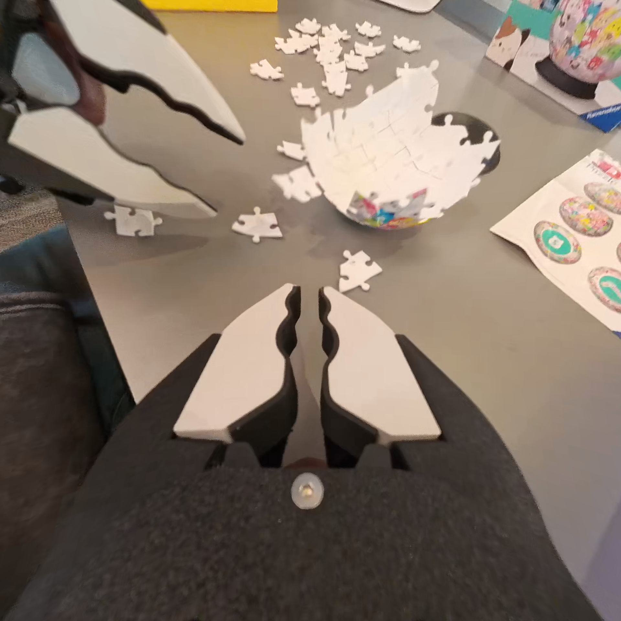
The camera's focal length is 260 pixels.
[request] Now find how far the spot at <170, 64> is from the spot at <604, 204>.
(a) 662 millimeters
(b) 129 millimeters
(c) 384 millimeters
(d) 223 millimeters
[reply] (c)
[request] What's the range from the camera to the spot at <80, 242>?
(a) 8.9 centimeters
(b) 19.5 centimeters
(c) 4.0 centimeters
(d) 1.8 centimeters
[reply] (b)
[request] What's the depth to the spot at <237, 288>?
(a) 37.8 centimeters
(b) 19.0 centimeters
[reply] (b)
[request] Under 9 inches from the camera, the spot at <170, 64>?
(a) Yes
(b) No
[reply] (a)
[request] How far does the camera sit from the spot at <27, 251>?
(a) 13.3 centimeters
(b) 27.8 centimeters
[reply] (b)
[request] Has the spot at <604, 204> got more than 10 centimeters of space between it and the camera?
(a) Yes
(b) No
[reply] (a)
